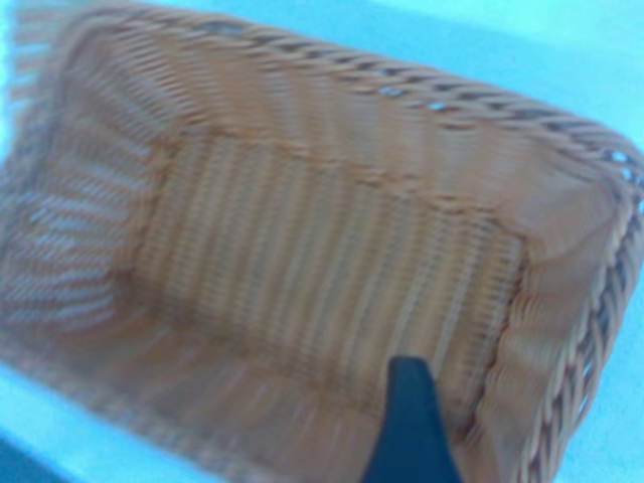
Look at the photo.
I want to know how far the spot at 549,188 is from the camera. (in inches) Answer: The spot at 549,188 sits about 10.8 inches away.
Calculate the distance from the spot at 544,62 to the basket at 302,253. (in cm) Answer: Estimated: 16.6 centimetres.
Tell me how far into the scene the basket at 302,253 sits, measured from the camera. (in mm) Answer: Maybe 346 millimetres.
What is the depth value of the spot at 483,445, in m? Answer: 0.284 metres.
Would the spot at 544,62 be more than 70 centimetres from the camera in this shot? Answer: nope
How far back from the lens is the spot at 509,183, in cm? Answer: I'd estimate 29.2 centimetres.
